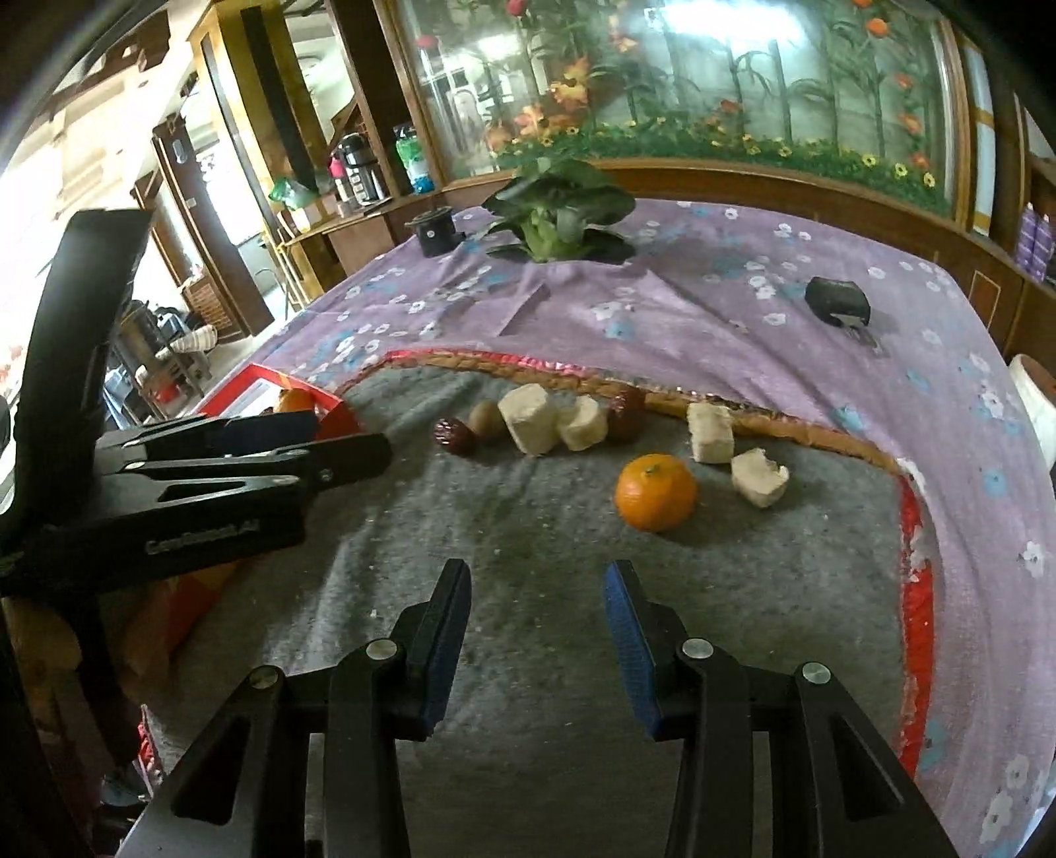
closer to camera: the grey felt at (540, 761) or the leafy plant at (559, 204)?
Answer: grey felt
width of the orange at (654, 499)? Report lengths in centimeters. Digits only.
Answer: 3.3
